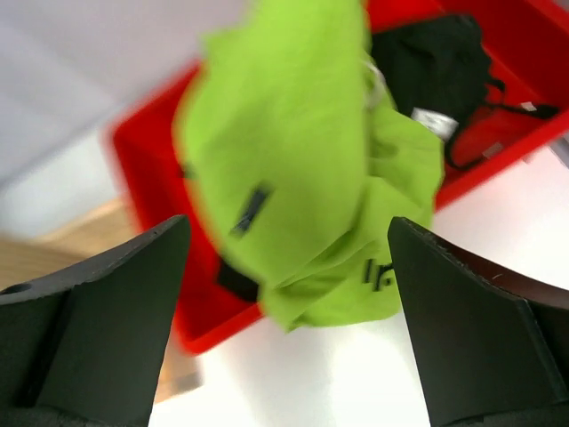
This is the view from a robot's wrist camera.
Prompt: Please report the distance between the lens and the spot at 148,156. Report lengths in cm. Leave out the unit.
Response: 46.6

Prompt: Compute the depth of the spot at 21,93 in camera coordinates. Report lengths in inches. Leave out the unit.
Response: 18.7

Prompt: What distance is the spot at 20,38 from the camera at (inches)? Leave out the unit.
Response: 16.8

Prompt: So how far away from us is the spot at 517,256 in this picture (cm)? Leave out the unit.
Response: 33.1

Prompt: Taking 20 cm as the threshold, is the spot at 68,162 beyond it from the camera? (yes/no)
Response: yes

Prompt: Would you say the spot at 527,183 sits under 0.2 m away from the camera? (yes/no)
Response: no

